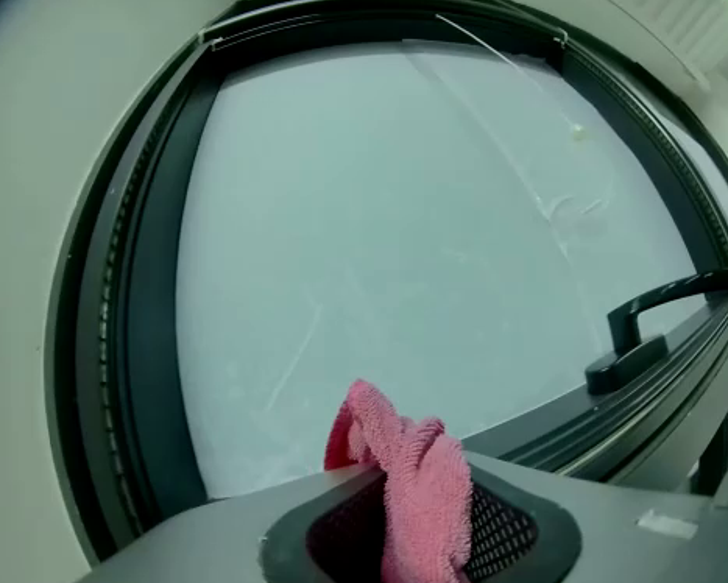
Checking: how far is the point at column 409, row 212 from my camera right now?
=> ~8.8 in
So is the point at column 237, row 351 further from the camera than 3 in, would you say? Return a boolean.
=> true
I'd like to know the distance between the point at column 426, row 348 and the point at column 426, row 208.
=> ~5.4 in
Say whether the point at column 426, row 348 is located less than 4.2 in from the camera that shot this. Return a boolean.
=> false
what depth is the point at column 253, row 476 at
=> ~5.8 in
